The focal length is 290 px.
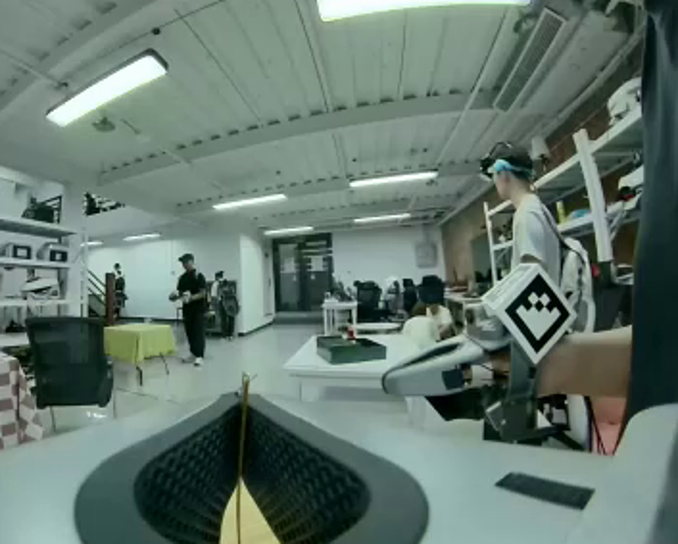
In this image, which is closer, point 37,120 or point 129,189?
point 37,120

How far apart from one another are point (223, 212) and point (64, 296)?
330.4cm

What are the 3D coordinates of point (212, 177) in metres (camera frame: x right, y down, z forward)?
(-1.989, -1.560, 4.234)

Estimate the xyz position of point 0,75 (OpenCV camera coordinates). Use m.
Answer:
(-2.581, -1.675, 0.978)

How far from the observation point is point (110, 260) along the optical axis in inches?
204.39

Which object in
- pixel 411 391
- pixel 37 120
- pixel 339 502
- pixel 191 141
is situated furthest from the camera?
pixel 191 141

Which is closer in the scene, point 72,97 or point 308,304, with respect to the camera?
point 72,97

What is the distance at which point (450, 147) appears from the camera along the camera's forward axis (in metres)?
4.24

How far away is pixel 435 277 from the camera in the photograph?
18.810 ft

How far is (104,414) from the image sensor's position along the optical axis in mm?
1879

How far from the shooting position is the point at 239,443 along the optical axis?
9.4 centimetres

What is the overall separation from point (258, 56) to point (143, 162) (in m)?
2.38

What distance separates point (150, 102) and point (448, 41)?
9.122ft

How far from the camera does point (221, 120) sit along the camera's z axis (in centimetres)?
276.7

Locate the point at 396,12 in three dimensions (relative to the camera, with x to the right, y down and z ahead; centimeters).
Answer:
(56.6, -185.4, 176.8)

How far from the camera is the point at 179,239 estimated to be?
205.76 inches

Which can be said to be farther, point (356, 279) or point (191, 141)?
point (356, 279)

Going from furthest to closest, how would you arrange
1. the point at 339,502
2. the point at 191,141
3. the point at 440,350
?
1. the point at 191,141
2. the point at 440,350
3. the point at 339,502

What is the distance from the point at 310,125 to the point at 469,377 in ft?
10.70

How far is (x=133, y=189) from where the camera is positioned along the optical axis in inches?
155.76

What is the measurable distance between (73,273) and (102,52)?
9.266ft

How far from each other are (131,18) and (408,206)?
16.077ft

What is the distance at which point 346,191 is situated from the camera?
17.032ft
